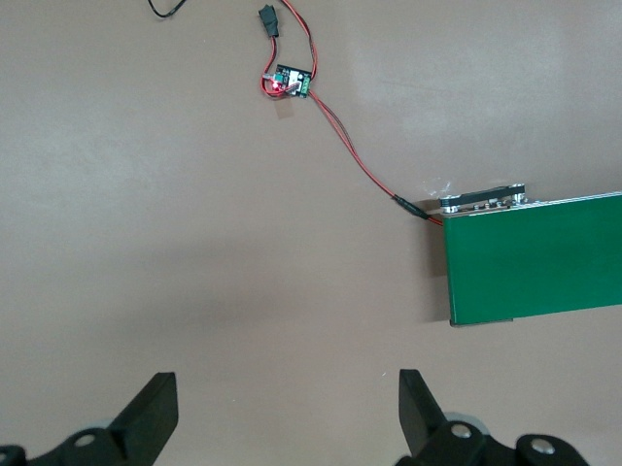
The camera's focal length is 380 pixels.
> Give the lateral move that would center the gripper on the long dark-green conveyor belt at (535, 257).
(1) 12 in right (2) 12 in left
(1)
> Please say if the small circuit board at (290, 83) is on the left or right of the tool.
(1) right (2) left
(2)
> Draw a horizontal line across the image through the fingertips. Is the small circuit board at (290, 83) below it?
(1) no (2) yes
(1)
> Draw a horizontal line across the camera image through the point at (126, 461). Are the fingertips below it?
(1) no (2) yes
(1)
